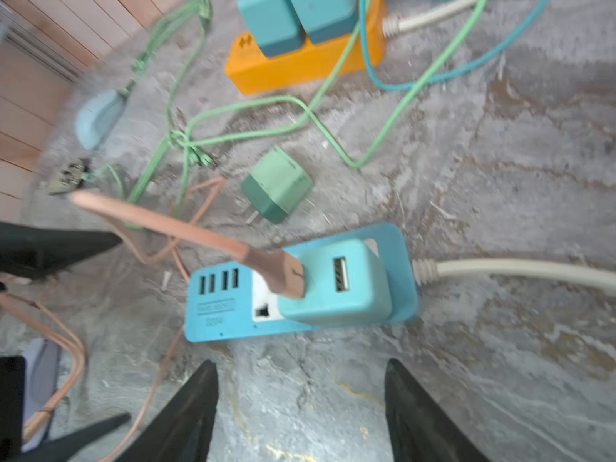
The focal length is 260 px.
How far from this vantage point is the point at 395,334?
15.6 cm

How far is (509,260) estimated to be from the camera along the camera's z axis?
13.8cm

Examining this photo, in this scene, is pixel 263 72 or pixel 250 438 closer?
pixel 250 438

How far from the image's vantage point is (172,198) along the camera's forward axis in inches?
11.72

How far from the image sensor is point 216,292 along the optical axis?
7.34 inches

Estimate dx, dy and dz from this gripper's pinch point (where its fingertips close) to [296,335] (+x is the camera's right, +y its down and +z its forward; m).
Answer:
(-0.007, 0.019, 0.087)

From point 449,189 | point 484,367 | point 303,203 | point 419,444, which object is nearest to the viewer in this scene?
point 419,444

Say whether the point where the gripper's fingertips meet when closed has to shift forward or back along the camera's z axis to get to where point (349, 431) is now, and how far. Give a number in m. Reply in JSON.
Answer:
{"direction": "forward", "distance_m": 0.056}

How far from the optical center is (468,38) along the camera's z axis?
18.9 cm

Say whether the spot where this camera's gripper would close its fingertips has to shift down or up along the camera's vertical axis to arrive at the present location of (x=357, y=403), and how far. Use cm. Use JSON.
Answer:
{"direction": "down", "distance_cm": 4.5}

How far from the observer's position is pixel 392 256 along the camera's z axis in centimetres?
14.1

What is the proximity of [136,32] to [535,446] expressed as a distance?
2.627 ft

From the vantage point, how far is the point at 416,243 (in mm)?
165

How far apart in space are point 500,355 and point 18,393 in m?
0.270

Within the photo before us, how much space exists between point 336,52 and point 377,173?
4.11 inches

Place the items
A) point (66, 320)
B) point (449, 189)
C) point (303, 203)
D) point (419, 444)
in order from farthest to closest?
1. point (66, 320)
2. point (303, 203)
3. point (449, 189)
4. point (419, 444)

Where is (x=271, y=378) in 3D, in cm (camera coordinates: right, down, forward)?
(-2.6, 9.6, 18.2)

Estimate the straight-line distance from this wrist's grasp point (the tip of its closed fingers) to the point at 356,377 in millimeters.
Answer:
77

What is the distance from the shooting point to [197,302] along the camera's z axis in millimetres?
191

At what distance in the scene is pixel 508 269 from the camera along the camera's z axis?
0.451 ft

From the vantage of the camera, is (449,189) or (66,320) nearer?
(449,189)

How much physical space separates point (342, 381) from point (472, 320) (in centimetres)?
8.2

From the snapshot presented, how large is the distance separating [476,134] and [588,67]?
6.3 cm

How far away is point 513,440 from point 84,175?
0.583 meters

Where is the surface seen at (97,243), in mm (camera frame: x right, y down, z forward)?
(-144, 8, 173)

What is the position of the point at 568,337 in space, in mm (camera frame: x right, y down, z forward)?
(121, 46, 124)

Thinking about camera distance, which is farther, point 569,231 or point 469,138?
point 469,138
